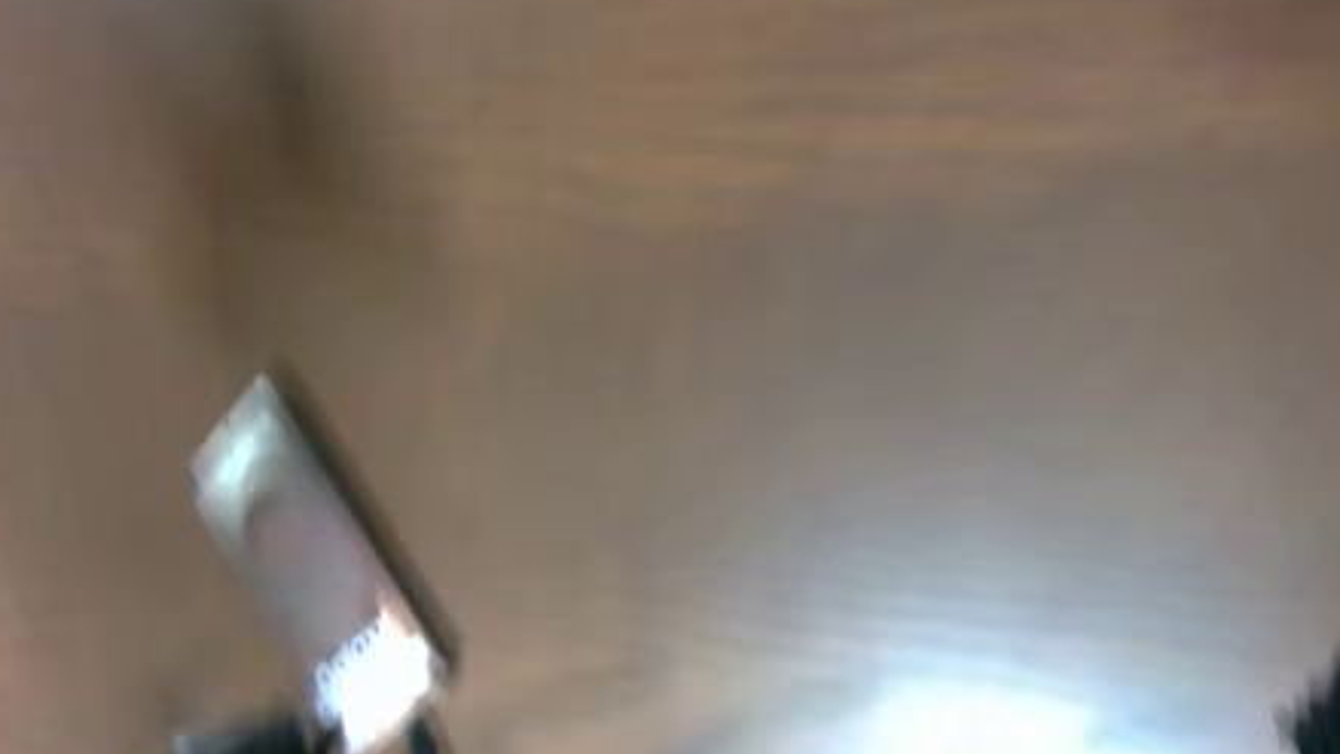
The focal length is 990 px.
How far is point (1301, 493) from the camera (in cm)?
31.1
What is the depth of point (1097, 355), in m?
0.334
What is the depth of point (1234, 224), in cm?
31.7
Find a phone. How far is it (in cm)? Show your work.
Position in the image: (318, 560)
Edge pixels: (231, 409), (409, 719)
Apparent size = √((409 − 231)² + (719 − 409)²) = 357 px
Real size ≈ 17.6 cm
Distance = focal length × real size / apparent size = 990 × 17.6 / 357 = 48.8 cm
